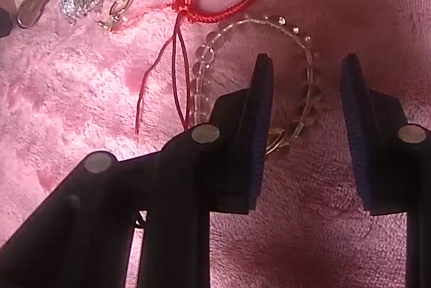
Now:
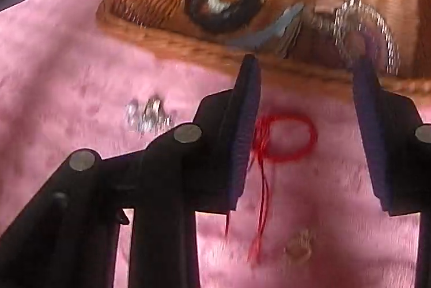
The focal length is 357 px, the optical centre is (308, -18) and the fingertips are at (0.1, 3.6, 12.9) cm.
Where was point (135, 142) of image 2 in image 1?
[67, 33]
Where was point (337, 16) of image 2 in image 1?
out of view
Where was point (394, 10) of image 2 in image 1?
out of view
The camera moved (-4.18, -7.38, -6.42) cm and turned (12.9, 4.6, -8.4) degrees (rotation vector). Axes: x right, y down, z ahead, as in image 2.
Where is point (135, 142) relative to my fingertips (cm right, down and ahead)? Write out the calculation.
In image 1: (67, 33)
Lens distortion: too large to triangulate
Estimated depth: about 22.2 cm
Right of the camera: about -12.8 cm
Down from the camera: about 11.9 cm
From the fingertips = (right, down, depth) - fingertips = (-12.8, 11.9, 22.2) - (0.1, 3.6, 12.9) = (-12.9, 8.3, 9.3) cm
Is that point where the fingertips would close? no
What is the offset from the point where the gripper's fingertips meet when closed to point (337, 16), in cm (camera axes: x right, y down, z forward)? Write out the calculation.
In image 1: out of view, so can't triangulate
Estimated depth: about 27.6 cm
Right of the camera = (x - centre x) * depth / focal length = (337 - 308) * 27.6 / 357 = 2.2 cm
Down from the camera = (y - centre y) * depth / focal length = (16 - (-18)) * 27.6 / 357 = 2.6 cm
From the fingertips = (right, down, depth) - fingertips = (2.2, 2.6, 27.6) - (0.1, 3.6, 12.9) = (2.1, -1.0, 14.7) cm
Is that point where the fingertips would close? no
